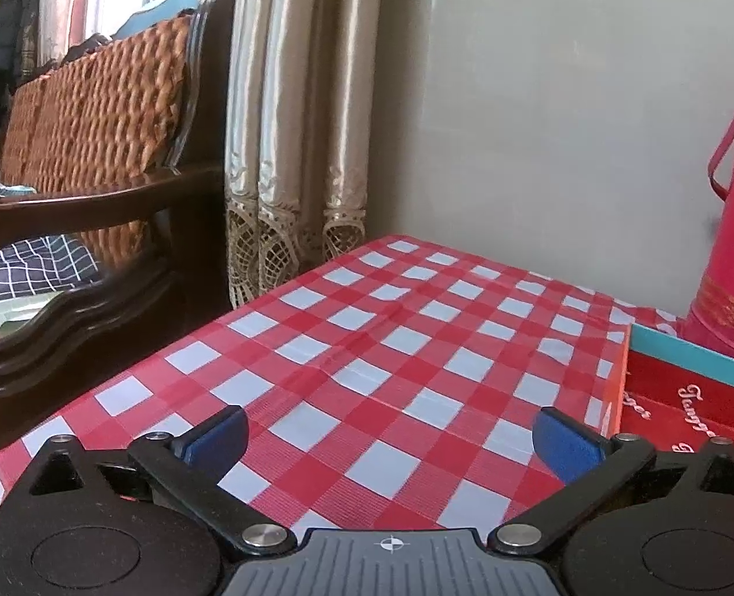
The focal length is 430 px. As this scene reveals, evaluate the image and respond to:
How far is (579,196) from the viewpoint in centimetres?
49.0

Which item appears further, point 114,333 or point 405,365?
point 114,333

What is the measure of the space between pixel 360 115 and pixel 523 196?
24.4 cm

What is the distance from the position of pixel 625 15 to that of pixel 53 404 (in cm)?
91.8

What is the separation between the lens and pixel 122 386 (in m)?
0.268

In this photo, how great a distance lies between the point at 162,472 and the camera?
0.252 ft

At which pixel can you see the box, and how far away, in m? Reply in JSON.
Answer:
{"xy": [706, 364], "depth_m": 0.254}

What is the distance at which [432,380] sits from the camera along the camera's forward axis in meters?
0.307

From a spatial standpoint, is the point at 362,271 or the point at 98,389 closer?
the point at 98,389

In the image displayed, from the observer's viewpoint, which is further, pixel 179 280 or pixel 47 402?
pixel 179 280

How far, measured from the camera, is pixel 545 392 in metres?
0.298

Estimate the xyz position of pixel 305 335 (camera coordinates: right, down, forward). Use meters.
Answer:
(-0.050, 0.030, 0.348)

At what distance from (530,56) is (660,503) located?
552mm

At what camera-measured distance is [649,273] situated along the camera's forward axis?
464 millimetres

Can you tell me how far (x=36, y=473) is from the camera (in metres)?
0.067

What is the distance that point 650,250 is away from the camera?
456mm

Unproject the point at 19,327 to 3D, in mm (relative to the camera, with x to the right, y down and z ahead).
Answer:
(-511, 40, 482)

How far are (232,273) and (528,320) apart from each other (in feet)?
1.397
